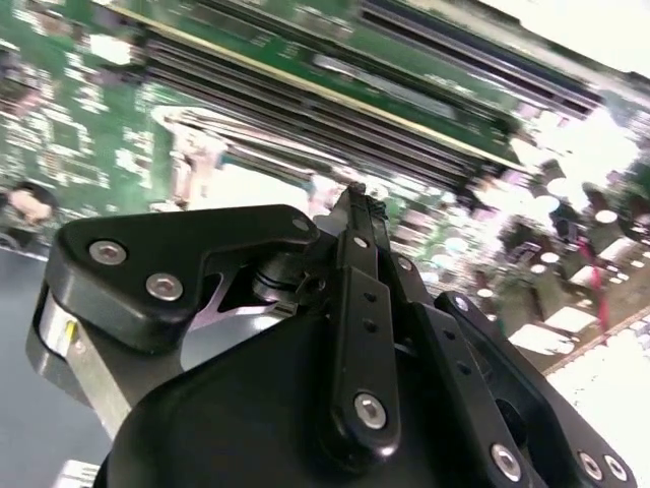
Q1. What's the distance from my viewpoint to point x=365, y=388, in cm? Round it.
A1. 7

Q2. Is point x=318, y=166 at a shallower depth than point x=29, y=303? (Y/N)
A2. Y

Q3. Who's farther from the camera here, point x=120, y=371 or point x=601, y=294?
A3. point x=601, y=294

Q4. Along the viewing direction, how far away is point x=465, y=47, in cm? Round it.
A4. 13

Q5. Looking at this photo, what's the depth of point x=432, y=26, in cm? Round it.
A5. 13

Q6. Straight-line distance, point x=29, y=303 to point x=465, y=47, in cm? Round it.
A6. 24

